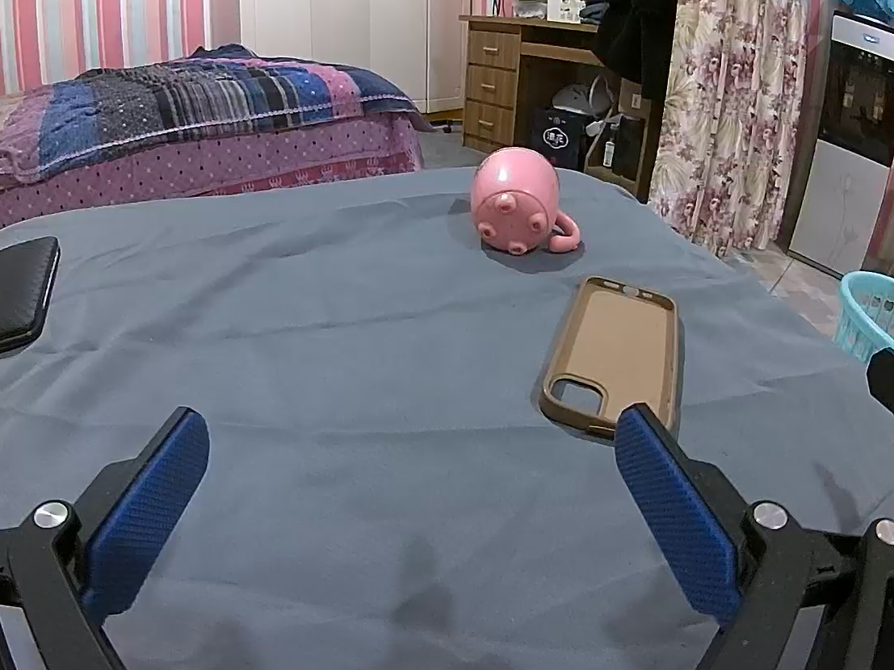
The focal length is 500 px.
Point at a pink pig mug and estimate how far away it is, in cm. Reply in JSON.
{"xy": [514, 186], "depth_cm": 39.0}
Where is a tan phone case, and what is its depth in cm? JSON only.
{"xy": [617, 346], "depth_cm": 29.7}
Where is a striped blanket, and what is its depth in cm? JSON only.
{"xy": [110, 114], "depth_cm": 100.6}
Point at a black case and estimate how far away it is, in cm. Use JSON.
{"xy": [6, 307], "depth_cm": 29.2}
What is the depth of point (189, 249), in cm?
39.4
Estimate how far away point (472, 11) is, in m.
3.034
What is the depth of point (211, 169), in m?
1.127
